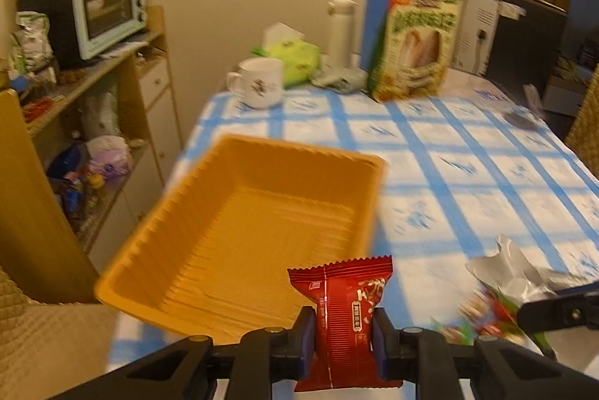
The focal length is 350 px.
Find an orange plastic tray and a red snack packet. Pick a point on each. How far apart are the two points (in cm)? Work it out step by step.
Orange plastic tray: at (262, 207), depth ~ 41.7 cm
Red snack packet: at (347, 289), depth ~ 15.3 cm
Offset in the image plane ~ 11.6 cm
Depth offset = 41.7 - 15.3 = 26.4 cm
Straight-line distance = sqrt(offset in the image plane**2 + depth offset**2) = sqrt(11.6**2 + 26.4**2) = 28.8 cm
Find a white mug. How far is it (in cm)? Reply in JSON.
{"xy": [259, 81], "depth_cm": 57.6}
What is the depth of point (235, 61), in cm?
124.2
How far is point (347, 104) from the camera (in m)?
0.654
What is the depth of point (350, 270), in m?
0.158
